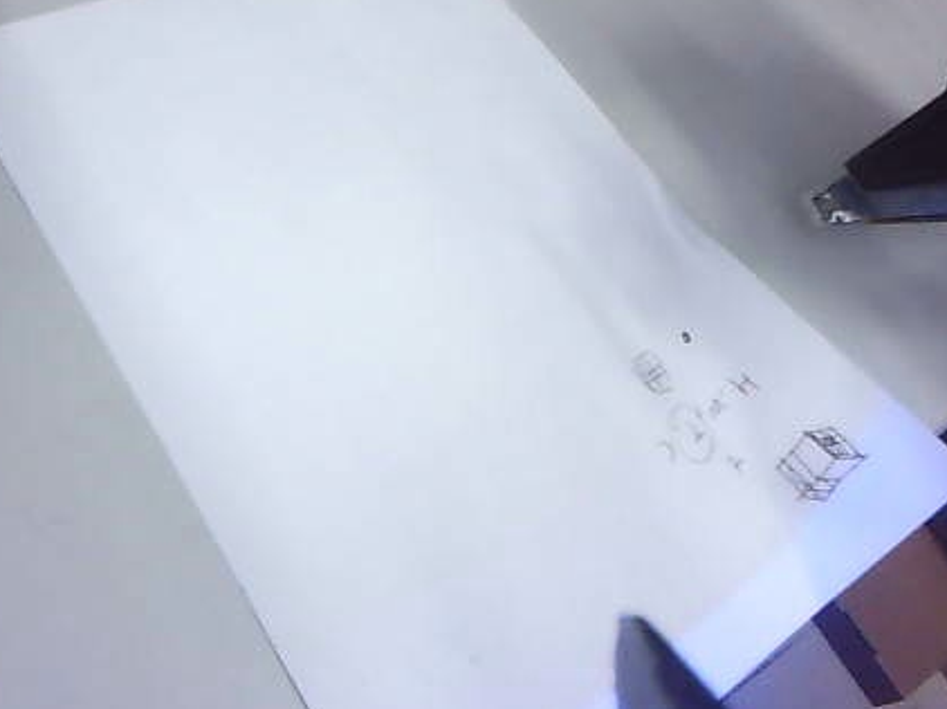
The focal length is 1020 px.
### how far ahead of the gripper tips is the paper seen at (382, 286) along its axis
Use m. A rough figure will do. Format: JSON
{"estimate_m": 0.21}

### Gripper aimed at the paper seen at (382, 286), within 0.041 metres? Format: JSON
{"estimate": false}

